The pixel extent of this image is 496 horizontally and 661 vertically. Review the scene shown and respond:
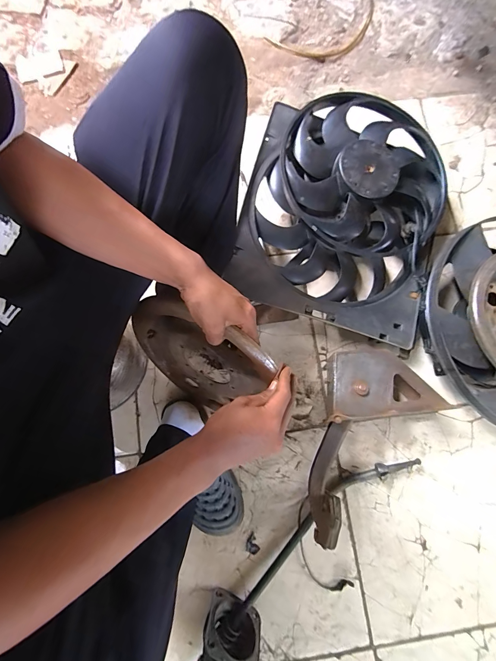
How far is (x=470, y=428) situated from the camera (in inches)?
25.47

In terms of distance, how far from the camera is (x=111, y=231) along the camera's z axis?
0.348 meters

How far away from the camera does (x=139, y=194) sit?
38.6 cm

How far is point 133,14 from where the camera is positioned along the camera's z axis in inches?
33.11

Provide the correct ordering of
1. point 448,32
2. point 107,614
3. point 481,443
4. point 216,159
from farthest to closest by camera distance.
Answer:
point 448,32 > point 481,443 > point 216,159 > point 107,614

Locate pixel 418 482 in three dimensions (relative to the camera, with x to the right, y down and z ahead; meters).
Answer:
(0.345, 0.308, 0.625)

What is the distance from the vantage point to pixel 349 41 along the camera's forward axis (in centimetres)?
88.6

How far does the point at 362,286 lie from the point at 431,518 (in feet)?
1.638

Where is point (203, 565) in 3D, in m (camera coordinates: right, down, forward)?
(-0.087, 0.458, 0.602)

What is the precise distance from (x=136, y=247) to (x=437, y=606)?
2.644 ft

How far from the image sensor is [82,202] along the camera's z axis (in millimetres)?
329

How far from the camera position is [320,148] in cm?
65.0

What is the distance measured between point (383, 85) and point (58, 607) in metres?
1.177

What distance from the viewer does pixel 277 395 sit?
1.305 feet

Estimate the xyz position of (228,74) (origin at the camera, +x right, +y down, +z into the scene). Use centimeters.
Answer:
(-2.3, -30.1, 36.3)

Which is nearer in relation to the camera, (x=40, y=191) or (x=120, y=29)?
(x=40, y=191)

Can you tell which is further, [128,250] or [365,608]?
[365,608]

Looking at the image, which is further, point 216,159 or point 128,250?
point 216,159

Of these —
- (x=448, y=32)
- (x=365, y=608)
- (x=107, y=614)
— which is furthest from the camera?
(x=448, y=32)

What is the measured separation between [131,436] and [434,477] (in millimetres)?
630

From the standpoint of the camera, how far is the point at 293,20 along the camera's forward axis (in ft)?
2.890

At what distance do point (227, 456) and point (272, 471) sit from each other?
332 millimetres

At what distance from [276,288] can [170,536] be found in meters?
0.445
